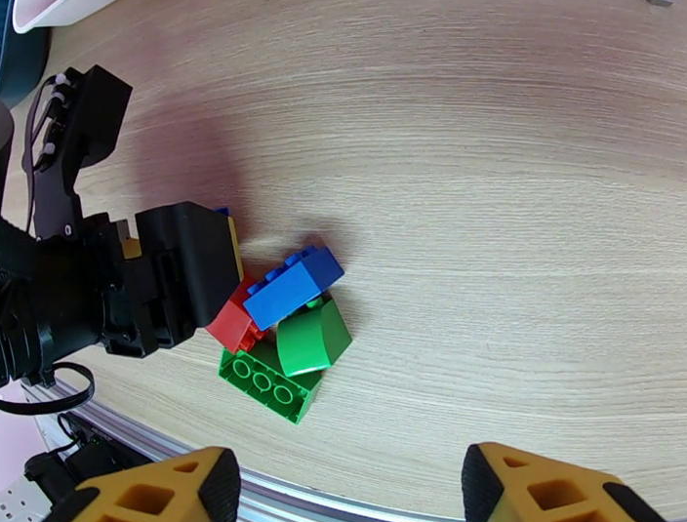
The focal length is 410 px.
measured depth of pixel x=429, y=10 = 6.9 inches
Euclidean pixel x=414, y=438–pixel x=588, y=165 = 7.4 inches
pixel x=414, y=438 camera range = 9.5 inches
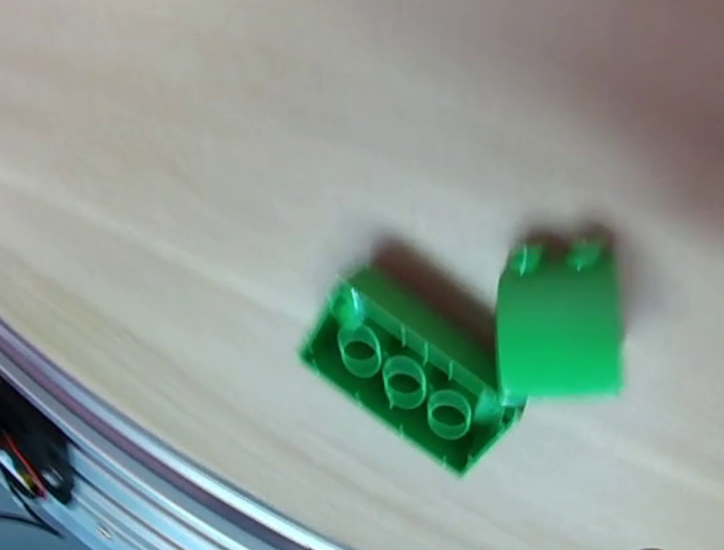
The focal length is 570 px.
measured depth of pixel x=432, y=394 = 6.1 inches
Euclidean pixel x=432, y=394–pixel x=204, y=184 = 4.2 inches
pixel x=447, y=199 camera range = 6.2 inches
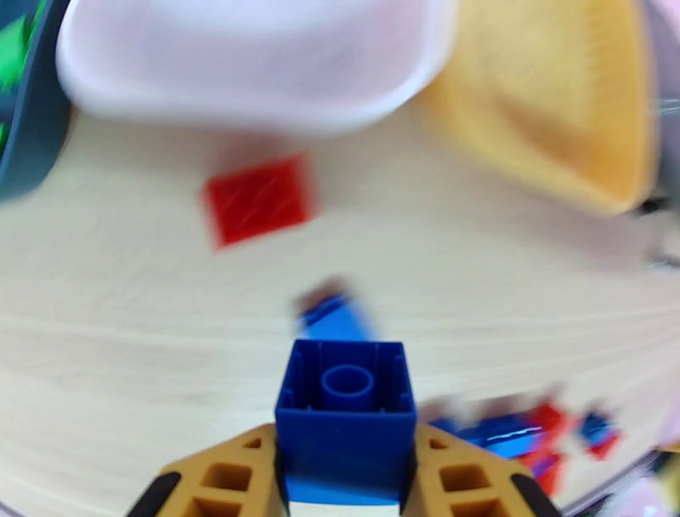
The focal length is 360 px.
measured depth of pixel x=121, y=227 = 6.5 inches
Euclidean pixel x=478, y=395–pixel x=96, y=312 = 10.3 inches
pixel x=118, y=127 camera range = 6.0 inches
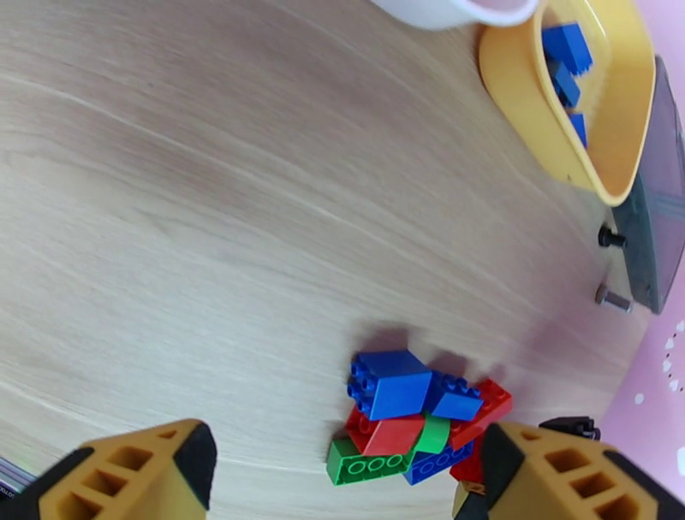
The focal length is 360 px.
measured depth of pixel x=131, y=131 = 5.5 inches
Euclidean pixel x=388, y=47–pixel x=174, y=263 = 6.6 inches
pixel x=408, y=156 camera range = 7.9 inches
